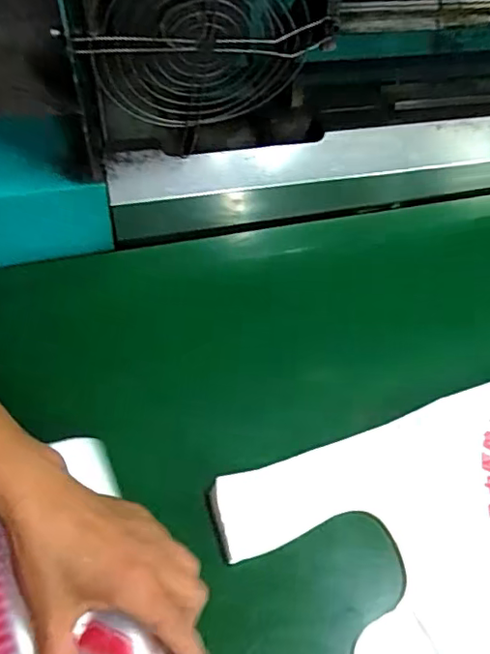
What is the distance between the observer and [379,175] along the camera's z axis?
58.9 centimetres

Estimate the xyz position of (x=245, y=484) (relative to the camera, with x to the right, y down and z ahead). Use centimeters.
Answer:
(0.0, 11.2, 41.0)

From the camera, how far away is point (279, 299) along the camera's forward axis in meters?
0.67

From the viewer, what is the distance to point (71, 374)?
0.69m

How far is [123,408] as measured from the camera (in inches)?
28.69

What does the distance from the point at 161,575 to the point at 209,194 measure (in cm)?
35.2

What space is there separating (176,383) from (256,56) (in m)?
0.41

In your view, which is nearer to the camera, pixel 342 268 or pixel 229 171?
pixel 229 171

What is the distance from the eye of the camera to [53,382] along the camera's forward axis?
2.257 feet

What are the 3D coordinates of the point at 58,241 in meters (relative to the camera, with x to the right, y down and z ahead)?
(-0.182, -0.084, 0.553)

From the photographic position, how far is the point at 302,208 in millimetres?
605

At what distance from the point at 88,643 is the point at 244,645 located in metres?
0.10

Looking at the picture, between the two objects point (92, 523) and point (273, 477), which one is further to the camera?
point (273, 477)

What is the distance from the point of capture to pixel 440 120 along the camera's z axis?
594 millimetres

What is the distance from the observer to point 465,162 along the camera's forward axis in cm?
60.3

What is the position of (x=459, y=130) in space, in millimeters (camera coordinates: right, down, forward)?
(237, -218, 599)

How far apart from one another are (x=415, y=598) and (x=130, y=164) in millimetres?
434

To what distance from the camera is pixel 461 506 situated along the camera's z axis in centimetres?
40.9

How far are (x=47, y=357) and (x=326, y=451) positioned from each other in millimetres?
386

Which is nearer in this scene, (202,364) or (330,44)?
(330,44)

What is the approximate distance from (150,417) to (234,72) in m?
0.45

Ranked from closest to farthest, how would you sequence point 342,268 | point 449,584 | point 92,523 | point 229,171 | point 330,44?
point 92,523, point 449,584, point 330,44, point 229,171, point 342,268

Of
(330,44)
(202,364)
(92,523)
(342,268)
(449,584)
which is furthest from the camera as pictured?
(202,364)
